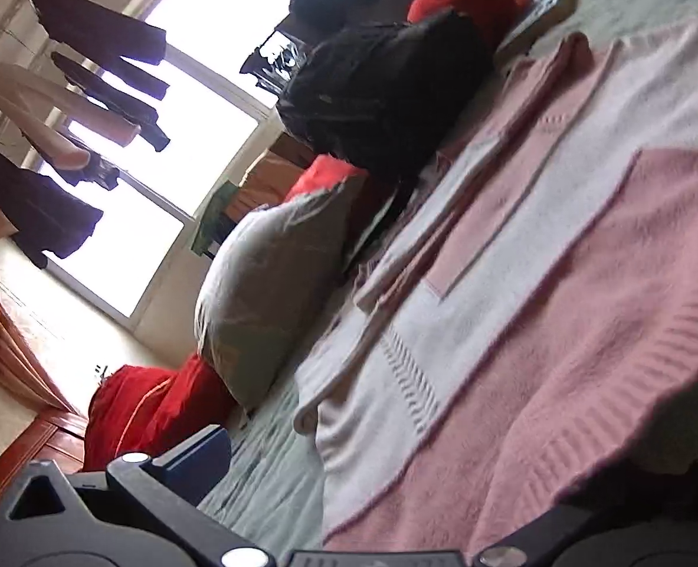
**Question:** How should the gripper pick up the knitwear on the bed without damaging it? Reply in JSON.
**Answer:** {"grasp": "pinch a thick fold of fabric", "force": "gentle", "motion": "lift slowly", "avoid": "snagging or stretching the knit"}

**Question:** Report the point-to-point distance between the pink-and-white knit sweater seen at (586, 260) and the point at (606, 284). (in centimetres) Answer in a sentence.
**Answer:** I get 2.5 cm.

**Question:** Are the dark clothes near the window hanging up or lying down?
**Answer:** They're hanging up.

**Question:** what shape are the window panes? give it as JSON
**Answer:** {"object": "window panes", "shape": "rectangular"}

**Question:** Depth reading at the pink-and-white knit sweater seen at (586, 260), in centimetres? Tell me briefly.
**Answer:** About 19.3 cm.

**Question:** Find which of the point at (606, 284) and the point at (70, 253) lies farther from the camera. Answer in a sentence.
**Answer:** I think the point at (70, 253).

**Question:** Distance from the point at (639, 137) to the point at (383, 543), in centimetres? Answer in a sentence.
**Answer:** It's about 26.6 cm.

